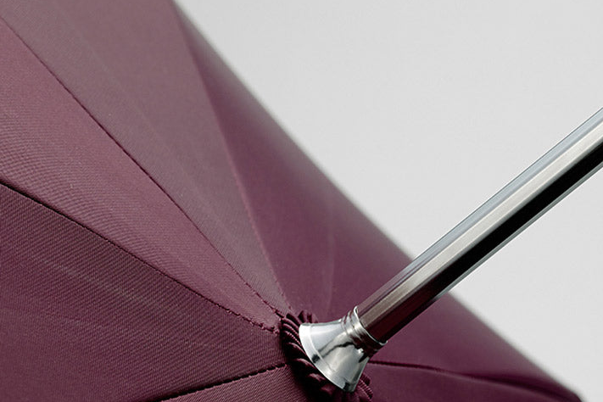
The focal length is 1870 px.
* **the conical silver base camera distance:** 14.9 in
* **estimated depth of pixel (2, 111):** 13.8 in
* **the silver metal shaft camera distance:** 14.3 in
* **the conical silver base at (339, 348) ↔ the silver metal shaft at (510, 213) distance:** 1.8 in
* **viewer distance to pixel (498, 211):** 14.3 in
